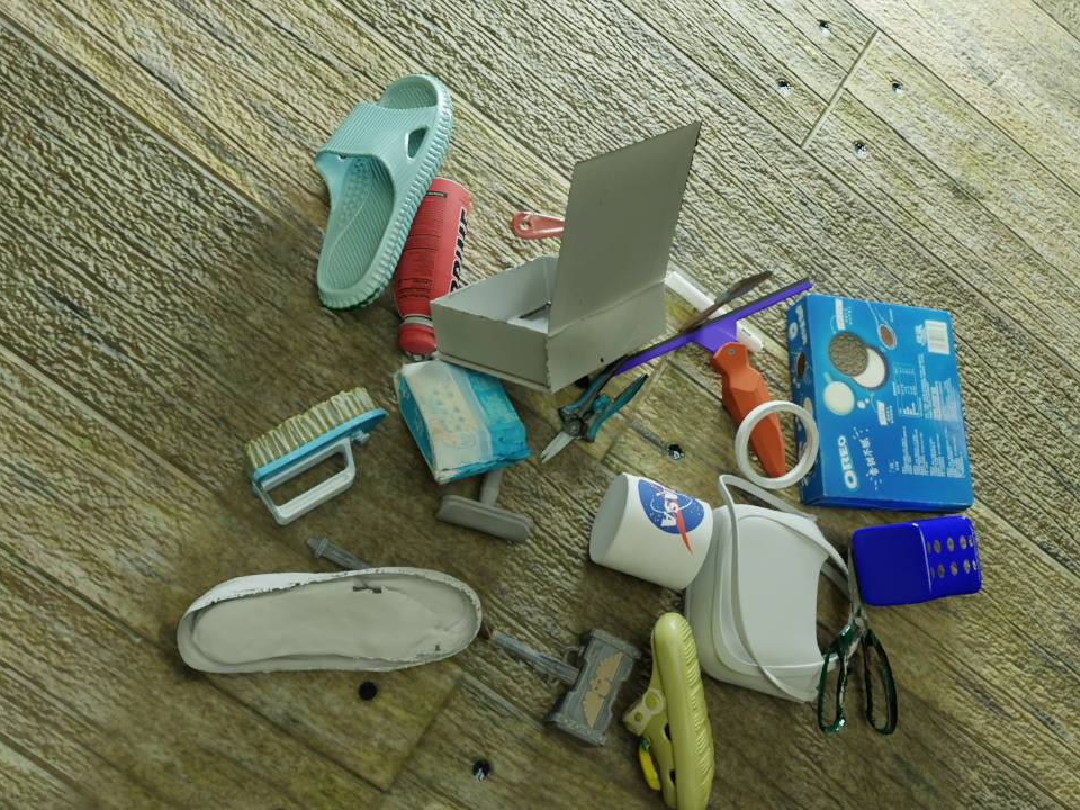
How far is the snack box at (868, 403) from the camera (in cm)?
116.7
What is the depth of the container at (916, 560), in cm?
108.2
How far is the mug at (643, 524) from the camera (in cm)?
101.9
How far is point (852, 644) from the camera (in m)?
1.065
